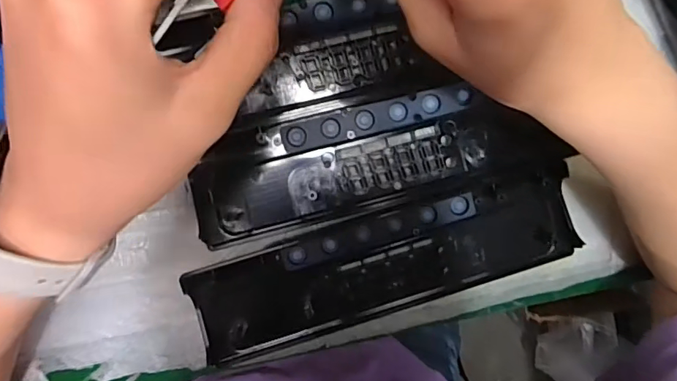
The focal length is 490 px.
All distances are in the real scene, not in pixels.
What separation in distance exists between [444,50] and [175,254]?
0.697 feet

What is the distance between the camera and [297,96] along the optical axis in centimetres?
30.4

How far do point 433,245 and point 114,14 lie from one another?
9.73 inches

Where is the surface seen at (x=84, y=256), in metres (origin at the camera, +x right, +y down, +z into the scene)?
(-0.090, 0.023, 0.177)

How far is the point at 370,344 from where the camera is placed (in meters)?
0.451

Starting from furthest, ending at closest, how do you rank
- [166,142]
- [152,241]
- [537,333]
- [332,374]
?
[537,333], [332,374], [152,241], [166,142]

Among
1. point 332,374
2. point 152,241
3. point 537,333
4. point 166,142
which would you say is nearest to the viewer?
point 166,142

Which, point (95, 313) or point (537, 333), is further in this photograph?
point (537, 333)

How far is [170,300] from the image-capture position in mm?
312

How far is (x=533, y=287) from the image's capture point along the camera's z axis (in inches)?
13.50

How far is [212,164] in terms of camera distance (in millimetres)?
301

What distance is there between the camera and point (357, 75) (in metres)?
0.306

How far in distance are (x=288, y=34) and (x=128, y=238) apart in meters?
0.158

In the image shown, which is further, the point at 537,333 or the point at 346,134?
the point at 537,333

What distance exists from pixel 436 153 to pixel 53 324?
0.848ft

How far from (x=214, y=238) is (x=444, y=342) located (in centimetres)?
34.2

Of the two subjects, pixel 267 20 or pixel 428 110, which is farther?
pixel 428 110

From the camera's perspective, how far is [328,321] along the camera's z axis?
12.62 inches

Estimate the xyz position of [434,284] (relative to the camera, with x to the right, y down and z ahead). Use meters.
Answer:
(0.064, 0.063, 0.327)

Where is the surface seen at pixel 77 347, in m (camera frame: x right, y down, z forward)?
(-0.162, 0.098, 0.311)

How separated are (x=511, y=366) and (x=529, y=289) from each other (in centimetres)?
98.5

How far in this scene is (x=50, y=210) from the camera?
0.526 ft

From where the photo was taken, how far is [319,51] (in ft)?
0.987
